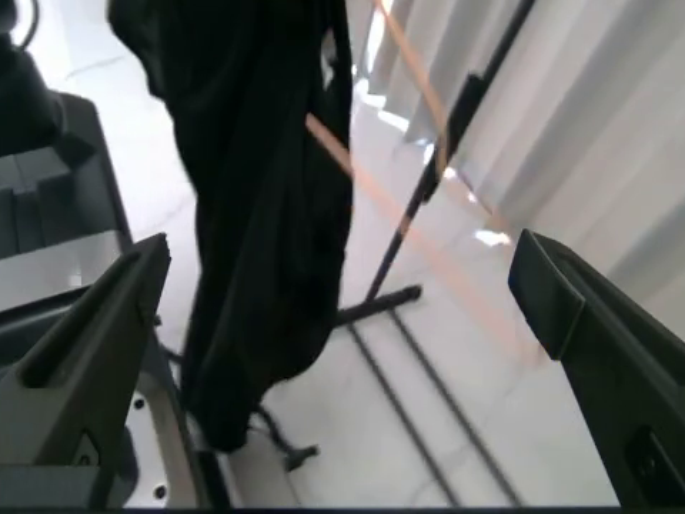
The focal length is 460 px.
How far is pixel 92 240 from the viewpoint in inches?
14.53

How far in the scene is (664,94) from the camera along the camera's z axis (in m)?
1.17

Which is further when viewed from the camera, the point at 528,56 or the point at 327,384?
the point at 528,56

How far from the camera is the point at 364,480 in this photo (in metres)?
1.06

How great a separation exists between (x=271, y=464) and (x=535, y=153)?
1153mm

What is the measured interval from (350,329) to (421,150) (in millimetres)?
944

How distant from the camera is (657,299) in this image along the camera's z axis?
1307 millimetres

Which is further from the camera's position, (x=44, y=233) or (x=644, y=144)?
(x=644, y=144)

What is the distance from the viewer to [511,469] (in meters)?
1.17

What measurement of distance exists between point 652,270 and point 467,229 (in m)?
0.58

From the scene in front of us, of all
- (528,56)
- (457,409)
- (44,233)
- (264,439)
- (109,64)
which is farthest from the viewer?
(109,64)

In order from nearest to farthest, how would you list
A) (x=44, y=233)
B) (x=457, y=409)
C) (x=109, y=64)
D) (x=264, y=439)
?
1. (x=44, y=233)
2. (x=264, y=439)
3. (x=457, y=409)
4. (x=109, y=64)

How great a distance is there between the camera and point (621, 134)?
4.218 ft

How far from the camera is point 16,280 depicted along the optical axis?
337 millimetres

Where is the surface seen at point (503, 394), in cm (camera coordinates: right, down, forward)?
(43.6, 37.7, 129.7)

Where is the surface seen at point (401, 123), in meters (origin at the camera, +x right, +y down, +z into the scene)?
(0.249, -0.571, 2.011)

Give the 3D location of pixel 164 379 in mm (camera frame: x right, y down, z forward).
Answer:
(-135, 93, 341)

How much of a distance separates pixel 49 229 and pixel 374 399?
0.97 m

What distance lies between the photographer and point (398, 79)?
193.5 cm

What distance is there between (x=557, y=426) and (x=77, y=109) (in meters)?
1.32

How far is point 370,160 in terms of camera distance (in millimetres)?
1826

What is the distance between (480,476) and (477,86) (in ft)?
2.90

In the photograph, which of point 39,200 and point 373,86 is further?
point 373,86
